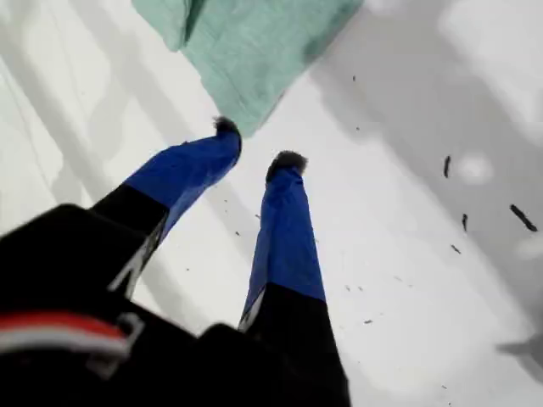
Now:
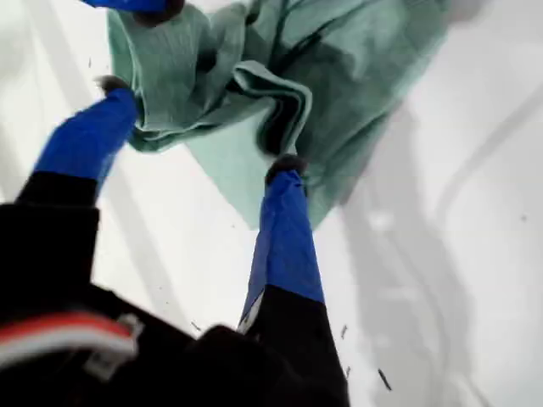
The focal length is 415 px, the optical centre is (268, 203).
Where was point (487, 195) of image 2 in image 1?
out of view
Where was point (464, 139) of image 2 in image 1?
out of view
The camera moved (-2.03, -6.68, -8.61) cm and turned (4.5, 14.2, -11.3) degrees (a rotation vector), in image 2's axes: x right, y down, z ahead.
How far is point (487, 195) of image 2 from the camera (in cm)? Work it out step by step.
Match in image 1: out of view, so can't triangulate
Depth ≈ 24.1 cm
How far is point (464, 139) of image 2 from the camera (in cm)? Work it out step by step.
Match in image 1: out of view, so can't triangulate
Depth ≈ 23.7 cm
